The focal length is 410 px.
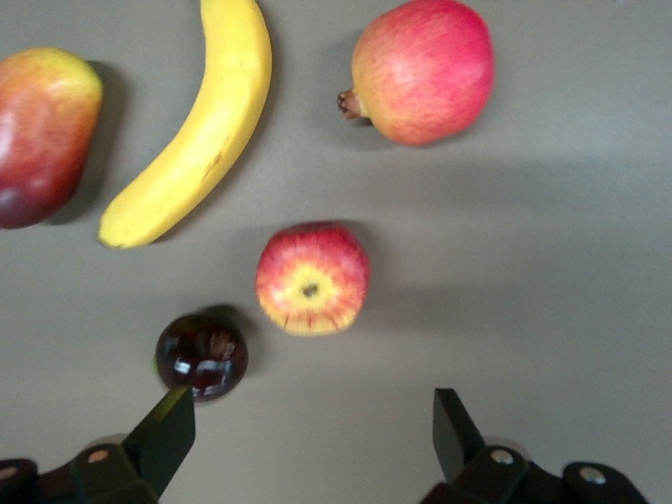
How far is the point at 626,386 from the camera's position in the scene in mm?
302

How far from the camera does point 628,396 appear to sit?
0.997ft

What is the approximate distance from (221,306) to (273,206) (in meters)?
0.085

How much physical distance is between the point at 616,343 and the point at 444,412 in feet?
0.768

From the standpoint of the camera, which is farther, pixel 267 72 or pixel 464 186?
pixel 464 186

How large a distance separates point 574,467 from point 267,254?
0.177m

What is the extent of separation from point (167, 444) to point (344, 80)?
0.759 ft

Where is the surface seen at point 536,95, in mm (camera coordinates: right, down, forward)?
(128, -105, 263)

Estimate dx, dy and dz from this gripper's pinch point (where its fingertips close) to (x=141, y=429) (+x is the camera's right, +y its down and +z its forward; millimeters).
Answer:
(-48, -11, -46)

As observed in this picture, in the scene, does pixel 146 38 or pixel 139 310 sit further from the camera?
pixel 139 310

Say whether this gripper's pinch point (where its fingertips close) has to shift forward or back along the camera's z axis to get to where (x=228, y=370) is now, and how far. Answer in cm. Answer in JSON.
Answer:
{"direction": "forward", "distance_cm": 10.0}

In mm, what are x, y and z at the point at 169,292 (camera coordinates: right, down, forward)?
(-127, 27, 302)

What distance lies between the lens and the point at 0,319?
31.2cm

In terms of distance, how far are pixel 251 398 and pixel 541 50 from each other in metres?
0.319

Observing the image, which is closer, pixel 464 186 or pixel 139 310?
pixel 464 186

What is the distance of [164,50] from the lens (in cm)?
26.8

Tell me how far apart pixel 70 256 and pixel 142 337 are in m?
0.079

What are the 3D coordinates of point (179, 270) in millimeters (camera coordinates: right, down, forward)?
(-118, 10, 299)

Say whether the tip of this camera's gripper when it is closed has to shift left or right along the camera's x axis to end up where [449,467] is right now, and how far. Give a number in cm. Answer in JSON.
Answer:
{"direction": "right", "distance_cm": 4.5}

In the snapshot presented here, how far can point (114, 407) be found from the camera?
325mm

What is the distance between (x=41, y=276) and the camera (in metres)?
0.304

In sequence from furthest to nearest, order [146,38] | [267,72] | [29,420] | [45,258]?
[29,420], [45,258], [146,38], [267,72]

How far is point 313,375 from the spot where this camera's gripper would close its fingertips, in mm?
150

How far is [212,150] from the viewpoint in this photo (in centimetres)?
24.1

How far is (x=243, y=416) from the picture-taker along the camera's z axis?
32.1 cm

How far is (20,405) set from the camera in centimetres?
32.7

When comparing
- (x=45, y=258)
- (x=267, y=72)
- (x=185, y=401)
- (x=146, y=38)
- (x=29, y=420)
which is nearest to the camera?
(x=185, y=401)
